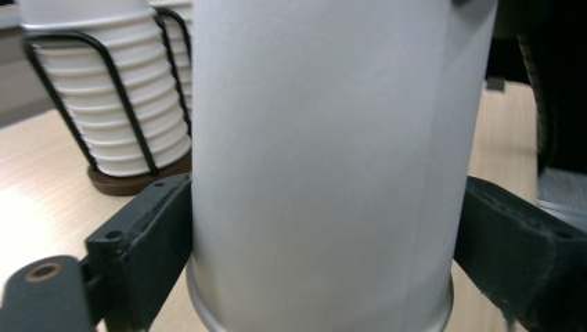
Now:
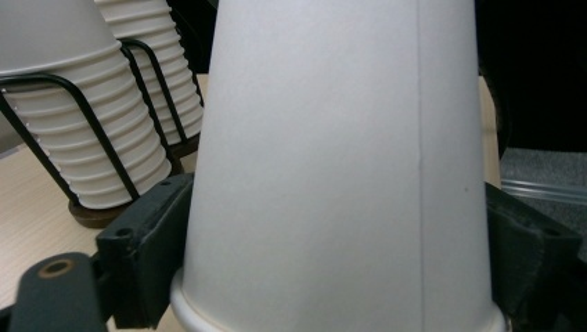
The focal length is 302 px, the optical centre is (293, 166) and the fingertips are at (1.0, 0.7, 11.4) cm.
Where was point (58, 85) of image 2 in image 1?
[89, 45]
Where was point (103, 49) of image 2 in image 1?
[136, 13]
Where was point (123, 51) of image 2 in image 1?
[157, 20]
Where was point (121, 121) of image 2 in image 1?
[146, 89]
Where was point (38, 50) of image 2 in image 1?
[73, 6]
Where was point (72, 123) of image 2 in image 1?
[99, 86]
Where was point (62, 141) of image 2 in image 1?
[88, 104]
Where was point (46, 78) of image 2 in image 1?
[78, 36]
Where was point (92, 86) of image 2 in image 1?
[121, 50]
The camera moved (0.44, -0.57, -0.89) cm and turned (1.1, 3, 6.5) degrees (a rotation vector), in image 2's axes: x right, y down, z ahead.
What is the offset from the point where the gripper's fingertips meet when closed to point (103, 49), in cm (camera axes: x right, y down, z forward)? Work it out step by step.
Match in image 1: (136, 13)
Lens distortion: small
With the camera's turn undone = (136, 13) rotated by (-1.1, -3, -6.5) degrees = (100, 36)
Disparity in y = 36 - 49 = -13 px
Pixels from centre = 36 - 166 = -130 px
Depth = (focal length * move down - pixels from centre * move ahead) / disparity = (302 * (-0.57) - (-130) * (-0.89)) / (-13) = (-172.14 - 115.7) / (-13) = -287.84 / (-13) = 22.1 cm
Right of the camera ≈ -14.1 cm
Down from the camera ≈ -8.7 cm
From the fingertips = (right, down, depth) - fingertips = (-14.1, -8.7, 22.1) - (1.0, 0.7, 11.4) = (-15.1, -9.4, 10.7) cm
Would the fingertips close on that exact spot? no
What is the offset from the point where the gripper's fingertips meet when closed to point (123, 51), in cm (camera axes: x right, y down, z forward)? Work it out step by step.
Match in image 1: (157, 20)
Lens distortion: small, but the point shifts too little to triangulate reliably
Depth by eye ≈ 25.1 cm
Right of the camera ≈ -14.3 cm
Down from the camera ≈ -9.6 cm
From the fingertips = (right, down, depth) - fingertips = (-14.3, -9.6, 25.1) - (1.0, 0.7, 11.4) = (-15.3, -10.3, 13.7) cm
Would the fingertips close on that exact spot? no
